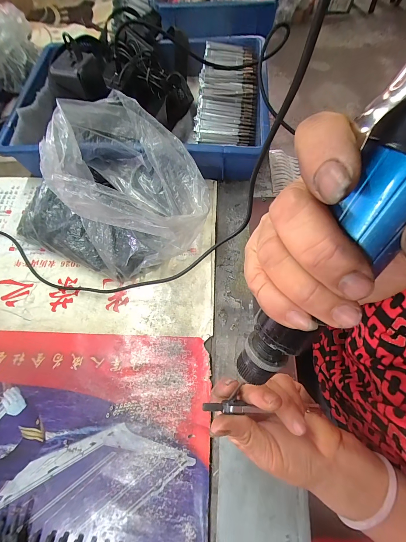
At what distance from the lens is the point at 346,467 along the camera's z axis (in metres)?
0.212

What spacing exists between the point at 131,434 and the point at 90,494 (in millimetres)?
70

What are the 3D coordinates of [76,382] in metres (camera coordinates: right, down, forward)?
(-0.166, 0.146, 0.333)

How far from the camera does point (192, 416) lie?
309 mm

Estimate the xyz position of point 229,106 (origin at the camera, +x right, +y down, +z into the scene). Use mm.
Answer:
(43, -271, 419)

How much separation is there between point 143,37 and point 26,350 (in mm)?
536

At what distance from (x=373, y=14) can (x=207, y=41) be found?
244.1 centimetres

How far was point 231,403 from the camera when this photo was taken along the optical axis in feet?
0.658

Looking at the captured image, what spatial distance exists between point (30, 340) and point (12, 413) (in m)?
0.090

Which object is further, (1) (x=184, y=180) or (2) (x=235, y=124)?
(2) (x=235, y=124)

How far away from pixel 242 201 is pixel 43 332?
1.177 ft

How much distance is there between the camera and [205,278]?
14.78 inches

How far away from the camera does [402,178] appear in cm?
9.0

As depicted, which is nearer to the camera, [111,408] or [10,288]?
[111,408]

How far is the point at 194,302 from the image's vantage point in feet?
1.191

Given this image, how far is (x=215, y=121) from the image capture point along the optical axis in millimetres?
422

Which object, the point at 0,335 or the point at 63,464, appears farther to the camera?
the point at 0,335

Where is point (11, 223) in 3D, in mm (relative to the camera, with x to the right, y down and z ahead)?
(-324, -81, 431)

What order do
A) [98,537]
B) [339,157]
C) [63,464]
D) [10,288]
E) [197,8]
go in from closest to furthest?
[339,157]
[98,537]
[63,464]
[10,288]
[197,8]

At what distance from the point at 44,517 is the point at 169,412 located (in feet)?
0.557

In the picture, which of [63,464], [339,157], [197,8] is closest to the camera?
[339,157]

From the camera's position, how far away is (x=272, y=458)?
0.641 feet

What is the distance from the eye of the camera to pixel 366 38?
1.591m
